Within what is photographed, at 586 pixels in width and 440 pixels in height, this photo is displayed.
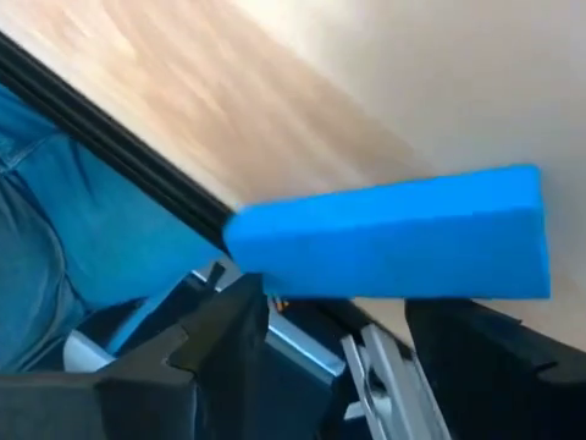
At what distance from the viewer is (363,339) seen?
0.12m

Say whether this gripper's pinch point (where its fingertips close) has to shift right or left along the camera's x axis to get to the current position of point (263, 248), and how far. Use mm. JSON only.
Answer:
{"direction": "left", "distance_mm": 22}

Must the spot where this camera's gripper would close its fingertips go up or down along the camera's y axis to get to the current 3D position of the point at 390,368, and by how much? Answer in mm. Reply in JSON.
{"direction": "down", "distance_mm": 23}

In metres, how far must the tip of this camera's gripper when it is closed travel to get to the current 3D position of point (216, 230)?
0.04

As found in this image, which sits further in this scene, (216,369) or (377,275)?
(377,275)

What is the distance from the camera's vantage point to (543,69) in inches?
2.40

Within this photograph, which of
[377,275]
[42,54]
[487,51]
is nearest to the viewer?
[487,51]

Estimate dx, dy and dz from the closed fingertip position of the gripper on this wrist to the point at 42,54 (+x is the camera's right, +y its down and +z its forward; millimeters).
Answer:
(-84, -66, 4)

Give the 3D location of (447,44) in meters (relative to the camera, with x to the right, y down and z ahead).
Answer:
(0.026, -0.029, 0.065)

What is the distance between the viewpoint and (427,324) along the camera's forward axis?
8.9 cm

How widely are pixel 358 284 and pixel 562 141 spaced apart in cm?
5.0

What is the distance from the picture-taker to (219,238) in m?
0.12

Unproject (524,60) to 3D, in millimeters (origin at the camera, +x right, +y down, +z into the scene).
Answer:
(37, -25, 62)

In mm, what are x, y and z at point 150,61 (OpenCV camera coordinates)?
(-34, -38, 96)

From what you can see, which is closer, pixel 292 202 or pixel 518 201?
pixel 518 201

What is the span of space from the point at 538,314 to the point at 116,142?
12.0cm

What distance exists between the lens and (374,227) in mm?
83

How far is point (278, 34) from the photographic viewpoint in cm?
7.8

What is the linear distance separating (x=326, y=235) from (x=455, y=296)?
0.03 meters

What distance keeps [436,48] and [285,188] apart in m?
0.05

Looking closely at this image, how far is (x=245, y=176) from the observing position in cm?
10.5

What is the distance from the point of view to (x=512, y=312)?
0.09 meters

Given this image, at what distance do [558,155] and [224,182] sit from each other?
78mm

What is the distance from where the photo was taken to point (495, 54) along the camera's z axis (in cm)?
6.3

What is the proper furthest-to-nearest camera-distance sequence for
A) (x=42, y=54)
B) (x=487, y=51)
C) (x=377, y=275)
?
1. (x=42, y=54)
2. (x=377, y=275)
3. (x=487, y=51)

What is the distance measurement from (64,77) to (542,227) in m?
0.13

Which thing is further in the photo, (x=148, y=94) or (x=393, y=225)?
(x=148, y=94)
